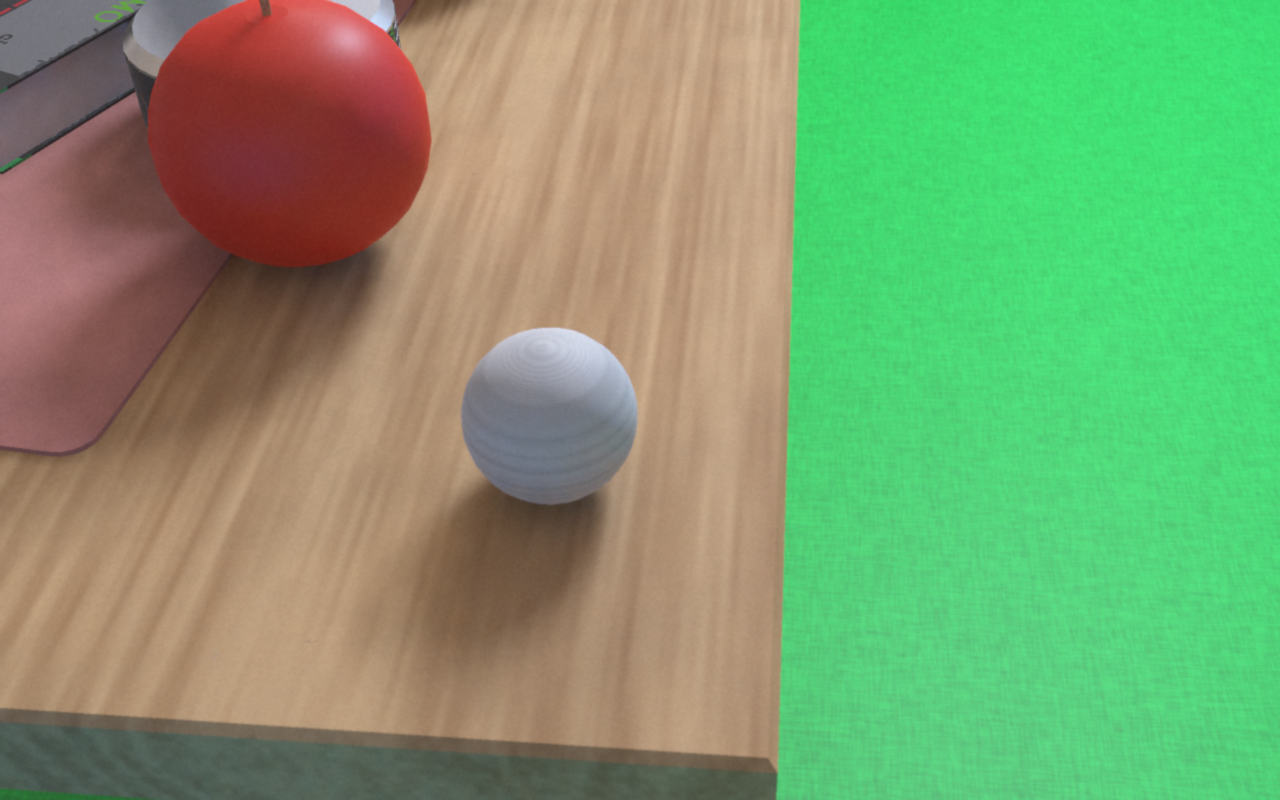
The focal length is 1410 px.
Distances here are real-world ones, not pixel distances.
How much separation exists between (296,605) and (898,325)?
115.5 centimetres

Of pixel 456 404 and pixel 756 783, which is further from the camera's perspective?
pixel 456 404

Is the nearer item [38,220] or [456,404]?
[456,404]

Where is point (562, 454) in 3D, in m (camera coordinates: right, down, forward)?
(-0.017, 0.012, 0.300)

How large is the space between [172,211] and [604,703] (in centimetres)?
22.5

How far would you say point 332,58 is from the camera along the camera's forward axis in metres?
0.36

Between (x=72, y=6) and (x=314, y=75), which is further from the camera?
(x=72, y=6)

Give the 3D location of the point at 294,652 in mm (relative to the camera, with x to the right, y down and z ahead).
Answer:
(-72, 53, 294)

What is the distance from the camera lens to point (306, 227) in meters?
0.36

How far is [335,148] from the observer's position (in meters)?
0.35

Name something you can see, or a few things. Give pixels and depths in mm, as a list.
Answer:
- ball [549,415]: 298 mm

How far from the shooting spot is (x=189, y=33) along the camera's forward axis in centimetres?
36.8

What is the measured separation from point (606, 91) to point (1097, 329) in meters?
1.03

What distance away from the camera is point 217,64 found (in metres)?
0.35

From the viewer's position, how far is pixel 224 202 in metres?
0.36

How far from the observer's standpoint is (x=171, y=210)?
1.383 ft

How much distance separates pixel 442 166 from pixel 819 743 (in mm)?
704

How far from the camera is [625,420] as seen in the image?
30.8 centimetres
